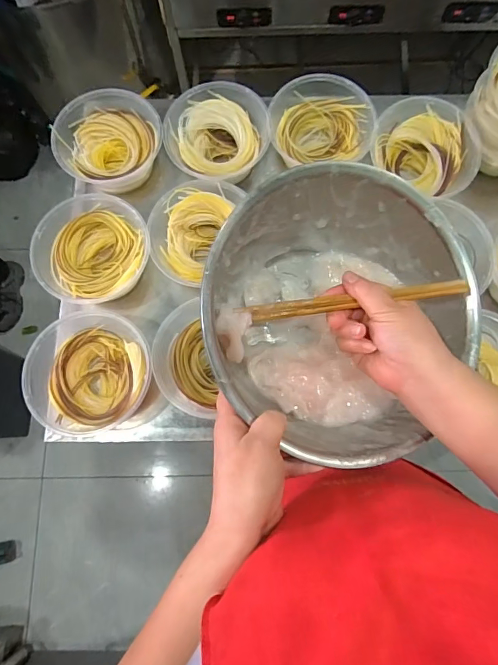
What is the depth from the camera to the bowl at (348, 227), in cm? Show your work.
Edges: (341, 162), (341, 468)
True size across the view ≈ 29.5 cm
Size in the image = 468 - 162 = 306 px
Focal length ≈ 420 px
Depth = focal length * true size / size in the image = 420 * 29.5 / 306 = 40.5 cm
